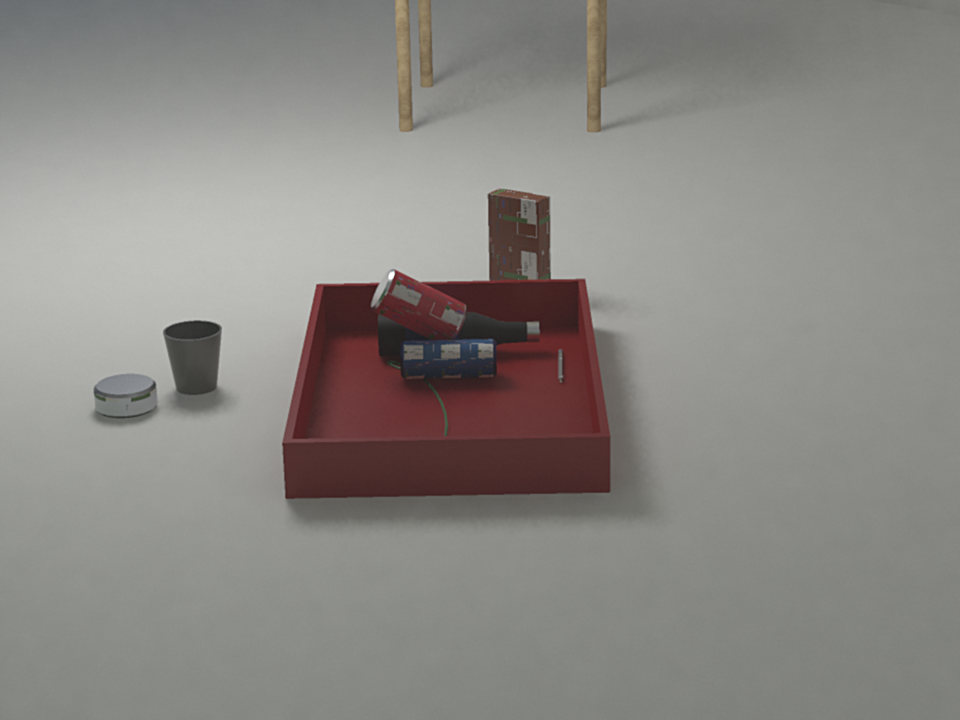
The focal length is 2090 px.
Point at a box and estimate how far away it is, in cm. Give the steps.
Position in the image: (519, 235)
Endpoints: (519, 191), (519, 279)
Size in pixels = 279 - 191 = 88 px
Actual size ≈ 13.9 cm
Depth = focal length · actual size / size in pixels = 2090 · 13.9 / 88 = 330.1 cm
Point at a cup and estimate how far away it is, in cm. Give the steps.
Position in the image: (194, 355)
Endpoints: (169, 357), (219, 357)
Size in pixels = 219 - 169 = 50 px
Actual size ≈ 6.8 cm
Depth = focal length · actual size / size in pixels = 2090 · 6.8 / 50 = 284.2 cm
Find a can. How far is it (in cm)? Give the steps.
Position in the image: (418, 306)
Endpoints: (378, 287), (460, 328)
Size in pixels = √((460 - 378)² + (328 - 287)²) = 92 px
Actual size ≈ 12.9 cm
Depth = focal length · actual size / size in pixels = 2090 · 12.9 / 92 = 293.1 cm
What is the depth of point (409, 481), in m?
2.561
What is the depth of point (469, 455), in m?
2.549
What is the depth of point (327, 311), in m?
3.106
